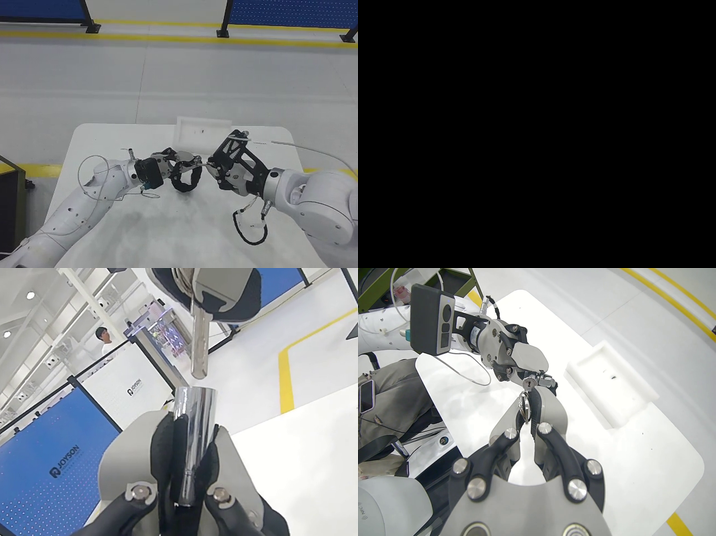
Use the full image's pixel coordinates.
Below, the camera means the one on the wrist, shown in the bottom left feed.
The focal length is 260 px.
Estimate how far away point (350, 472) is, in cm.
37.8
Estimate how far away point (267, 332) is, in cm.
367.3
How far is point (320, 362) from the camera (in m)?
2.06
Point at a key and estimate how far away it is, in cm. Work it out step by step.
Location: (200, 344)
Endpoints: (200, 379), (201, 308)
Apparent size = sqrt((201 - 200)^2 + (379 - 308)^2) = 71 px
True size: about 3.0 cm
Distance = focal length * true size / apparent size = 260 * 3.0 / 71 = 11.0 cm
